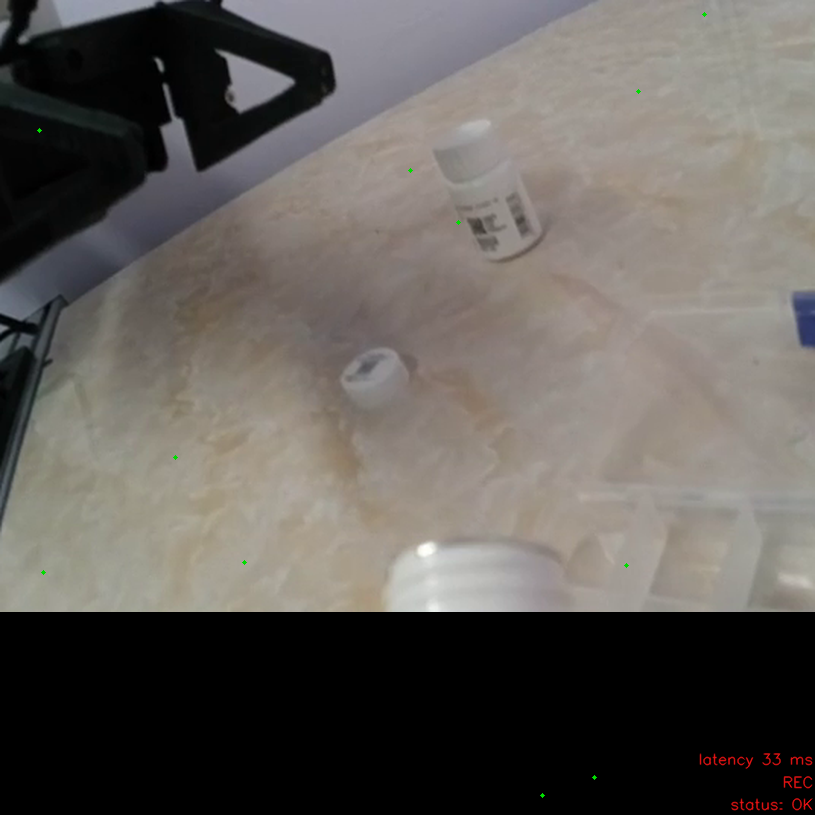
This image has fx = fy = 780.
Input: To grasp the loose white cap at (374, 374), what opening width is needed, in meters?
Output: 0.025 m.
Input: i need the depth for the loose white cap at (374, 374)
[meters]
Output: 0.299 m.
